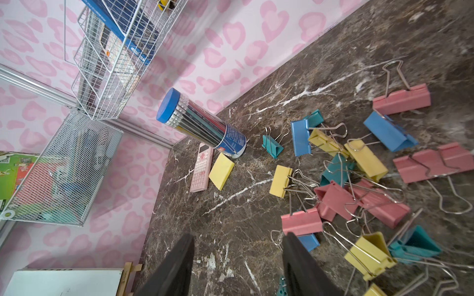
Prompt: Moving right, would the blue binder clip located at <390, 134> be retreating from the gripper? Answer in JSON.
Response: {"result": true}

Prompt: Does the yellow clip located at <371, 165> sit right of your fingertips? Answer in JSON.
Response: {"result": true}

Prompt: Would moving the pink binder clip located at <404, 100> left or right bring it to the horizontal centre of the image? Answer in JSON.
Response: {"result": "left"}

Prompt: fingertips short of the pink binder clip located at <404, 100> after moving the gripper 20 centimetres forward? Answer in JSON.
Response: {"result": false}

